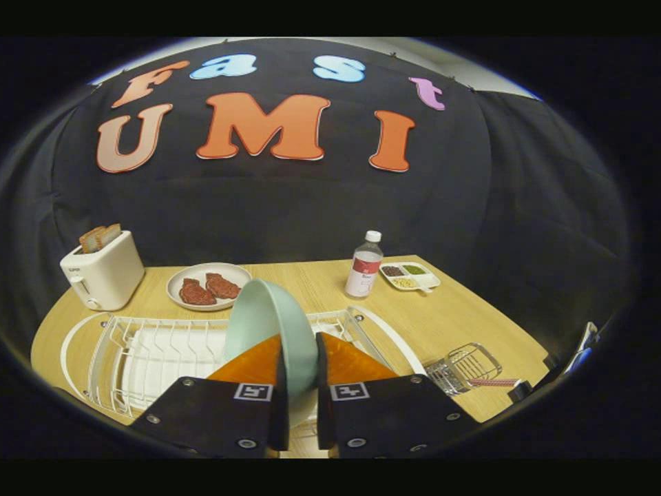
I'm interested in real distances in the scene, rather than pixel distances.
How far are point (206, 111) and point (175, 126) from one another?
0.307 feet

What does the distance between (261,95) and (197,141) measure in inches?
8.84

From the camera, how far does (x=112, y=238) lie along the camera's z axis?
32.3 cm

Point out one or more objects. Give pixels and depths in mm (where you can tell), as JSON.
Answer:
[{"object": "small wire basket", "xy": [465, 364]}, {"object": "spoon", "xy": [492, 381]}, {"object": "wooden desk", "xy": [454, 317], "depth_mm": 465}, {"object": "pale green plate", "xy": [268, 324]}, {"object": "white wire dish rack", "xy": [151, 351]}, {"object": "white toaster", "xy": [103, 275], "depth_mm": 262}]

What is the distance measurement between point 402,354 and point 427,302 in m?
0.209

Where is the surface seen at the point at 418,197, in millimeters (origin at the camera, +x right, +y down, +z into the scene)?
(316, -205, 743)

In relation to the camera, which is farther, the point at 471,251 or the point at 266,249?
the point at 471,251

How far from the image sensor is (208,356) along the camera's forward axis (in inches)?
10.97

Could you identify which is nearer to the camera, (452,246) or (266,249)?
(266,249)

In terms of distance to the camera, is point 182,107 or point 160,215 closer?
point 182,107

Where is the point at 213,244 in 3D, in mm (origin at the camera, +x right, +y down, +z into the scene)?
(-340, -13, 599)

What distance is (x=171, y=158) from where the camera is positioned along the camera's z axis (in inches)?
17.62

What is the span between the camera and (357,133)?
0.576 m

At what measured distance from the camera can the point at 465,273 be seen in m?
0.999

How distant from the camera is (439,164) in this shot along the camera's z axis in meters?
0.709

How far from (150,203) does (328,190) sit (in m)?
0.523

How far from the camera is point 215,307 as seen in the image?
383mm

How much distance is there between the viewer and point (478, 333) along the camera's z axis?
0.407 metres
